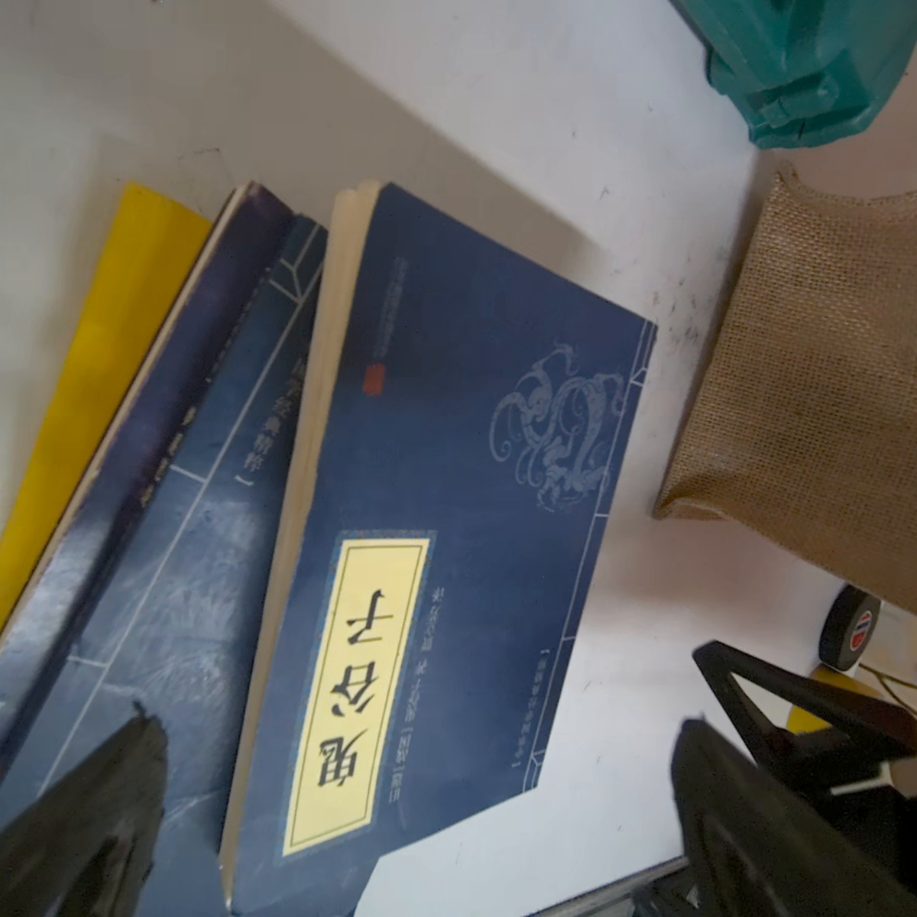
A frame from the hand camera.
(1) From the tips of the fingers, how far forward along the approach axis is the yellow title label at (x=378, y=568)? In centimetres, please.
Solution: 5.3
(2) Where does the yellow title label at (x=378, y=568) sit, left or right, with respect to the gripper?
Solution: left
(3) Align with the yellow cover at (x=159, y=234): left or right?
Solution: left
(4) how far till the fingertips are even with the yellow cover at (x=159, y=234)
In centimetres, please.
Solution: 7.9
